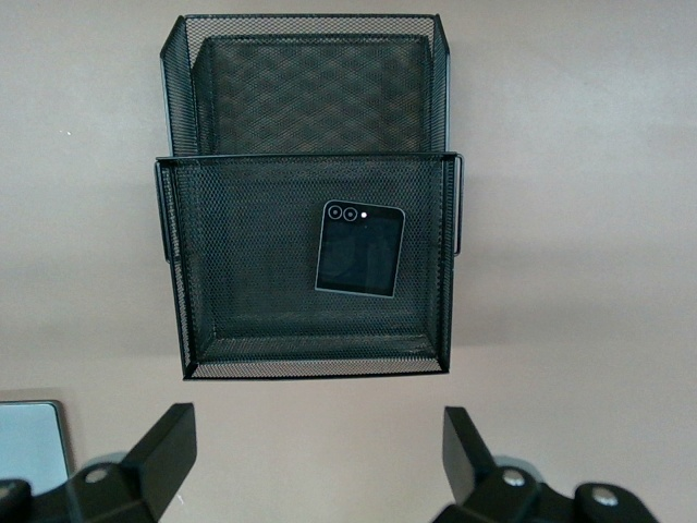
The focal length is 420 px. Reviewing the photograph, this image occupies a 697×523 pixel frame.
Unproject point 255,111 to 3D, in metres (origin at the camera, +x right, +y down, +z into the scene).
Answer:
(-0.110, -0.173, 0.480)

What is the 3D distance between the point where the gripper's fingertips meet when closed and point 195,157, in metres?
0.25

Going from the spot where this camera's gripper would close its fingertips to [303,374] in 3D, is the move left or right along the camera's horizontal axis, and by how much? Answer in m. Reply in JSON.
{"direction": "left", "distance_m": 0.034}

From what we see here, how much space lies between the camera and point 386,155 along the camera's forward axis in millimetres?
355

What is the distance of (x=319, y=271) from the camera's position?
38.1 cm

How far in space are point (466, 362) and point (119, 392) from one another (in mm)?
460

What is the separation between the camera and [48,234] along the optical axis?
505mm

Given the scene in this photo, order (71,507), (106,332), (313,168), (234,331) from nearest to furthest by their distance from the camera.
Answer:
1. (71,507)
2. (313,168)
3. (234,331)
4. (106,332)

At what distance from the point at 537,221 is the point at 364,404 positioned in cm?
32.4

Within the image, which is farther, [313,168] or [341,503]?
[341,503]

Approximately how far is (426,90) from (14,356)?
2.000ft

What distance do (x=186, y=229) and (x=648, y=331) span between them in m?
0.58

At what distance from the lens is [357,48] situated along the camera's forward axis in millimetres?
468

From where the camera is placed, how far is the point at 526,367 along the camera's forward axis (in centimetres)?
55.8

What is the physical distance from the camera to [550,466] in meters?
0.59

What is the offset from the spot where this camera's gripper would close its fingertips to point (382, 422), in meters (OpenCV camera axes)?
(0.053, 0.156, 0.406)

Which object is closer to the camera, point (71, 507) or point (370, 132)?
point (71, 507)

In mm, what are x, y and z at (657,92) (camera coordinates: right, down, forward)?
(358, -200, 488)

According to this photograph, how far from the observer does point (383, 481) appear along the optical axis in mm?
589

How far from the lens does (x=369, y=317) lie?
50.9 cm

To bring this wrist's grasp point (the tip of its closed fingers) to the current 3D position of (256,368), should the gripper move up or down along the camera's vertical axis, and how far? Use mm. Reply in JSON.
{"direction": "down", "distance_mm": 40}

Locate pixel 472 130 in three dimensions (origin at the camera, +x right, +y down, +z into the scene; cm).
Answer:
(14.2, -15.6, 49.3)

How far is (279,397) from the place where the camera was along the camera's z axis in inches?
22.01

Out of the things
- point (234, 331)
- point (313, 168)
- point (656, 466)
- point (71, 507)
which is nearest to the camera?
point (71, 507)

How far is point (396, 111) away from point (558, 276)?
0.944 feet

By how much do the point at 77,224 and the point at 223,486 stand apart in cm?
39.8

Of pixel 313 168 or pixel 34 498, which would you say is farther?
pixel 313 168
